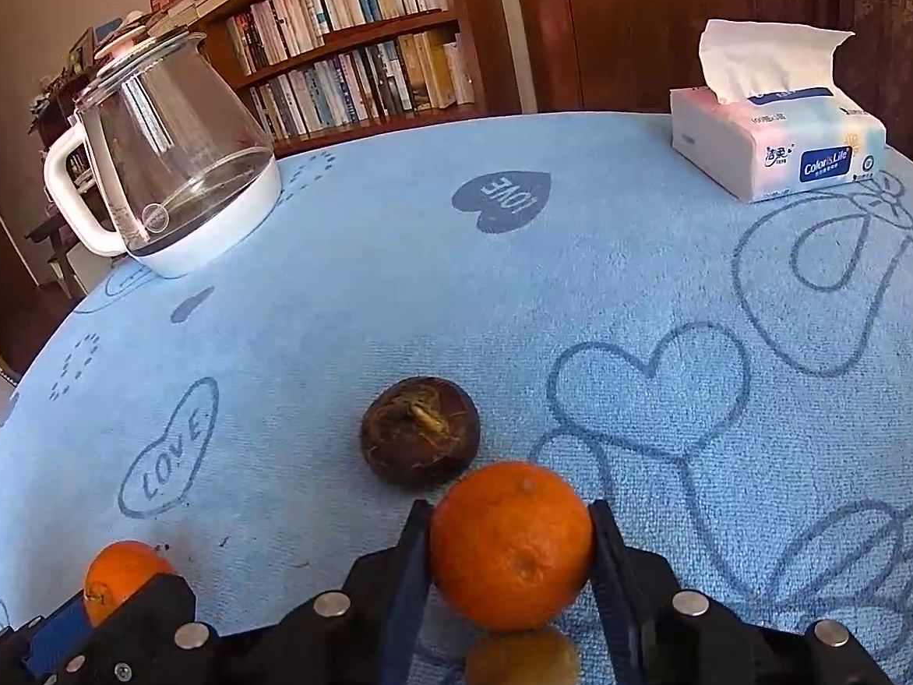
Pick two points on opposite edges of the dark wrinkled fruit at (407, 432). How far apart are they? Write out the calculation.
True size: about 4.0 cm
Opposite edges: (361, 432), (479, 432)
Apparent size = 479 - 361 = 118 px
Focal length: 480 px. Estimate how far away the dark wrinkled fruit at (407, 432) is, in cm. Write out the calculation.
Depth = focal length * true size / apparent size = 480 * 4.0 / 118 = 16.3 cm
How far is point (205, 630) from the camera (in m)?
0.064
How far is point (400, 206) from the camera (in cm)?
28.7
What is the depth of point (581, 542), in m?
0.102
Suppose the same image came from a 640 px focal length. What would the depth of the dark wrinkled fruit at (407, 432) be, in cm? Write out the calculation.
Depth = focal length * true size / apparent size = 640 * 4.0 / 118 = 21.7 cm
